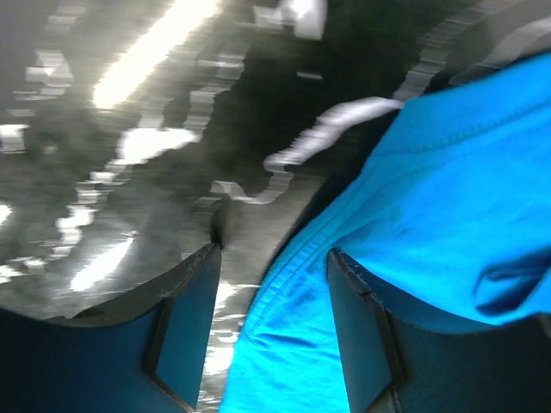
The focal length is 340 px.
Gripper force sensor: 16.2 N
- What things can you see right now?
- Cloth, a dark shiny surface, and my gripper's fingers.
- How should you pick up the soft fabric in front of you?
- Pinch its edge and lift gently.
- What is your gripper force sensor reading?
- 16.2 N
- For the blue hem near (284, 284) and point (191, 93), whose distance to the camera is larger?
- The blue hem near (284, 284).
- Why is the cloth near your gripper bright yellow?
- The cloth isn't yellow; it's bright blue.
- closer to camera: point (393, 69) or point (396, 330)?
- Point (396, 330).
